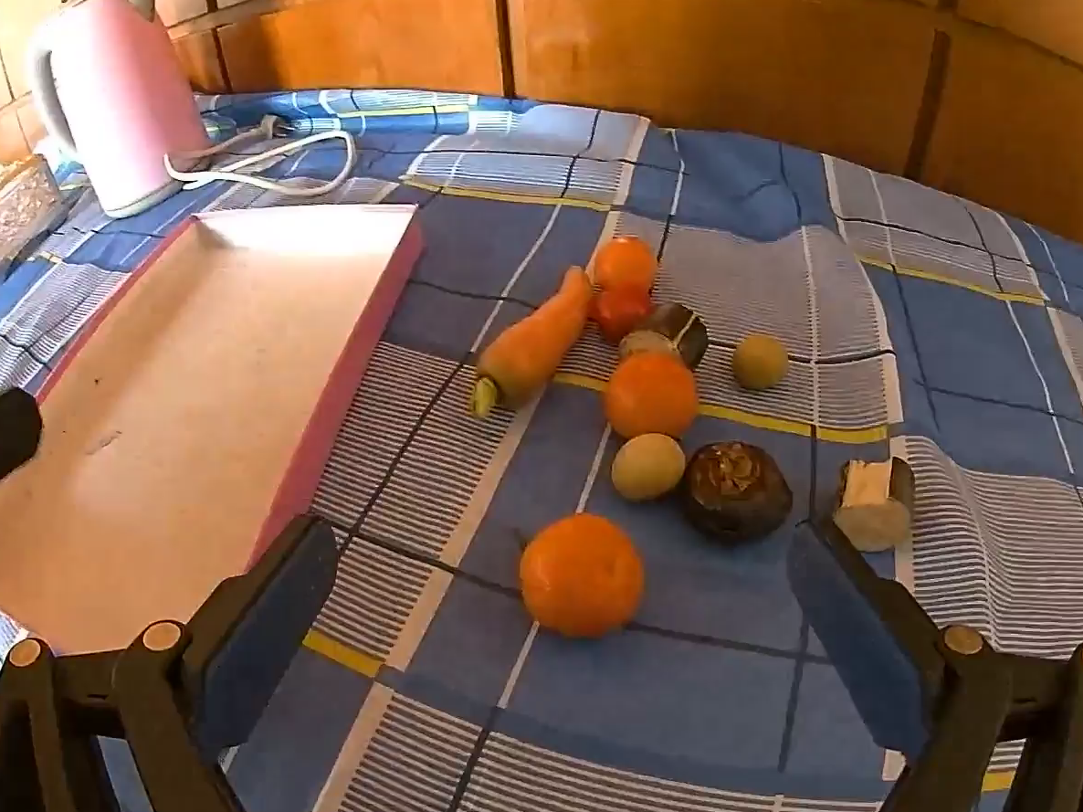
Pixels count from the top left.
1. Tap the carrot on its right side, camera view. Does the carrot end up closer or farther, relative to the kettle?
closer
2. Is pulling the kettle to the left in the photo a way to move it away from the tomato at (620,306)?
yes
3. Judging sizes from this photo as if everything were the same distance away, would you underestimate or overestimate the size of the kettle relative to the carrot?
underestimate
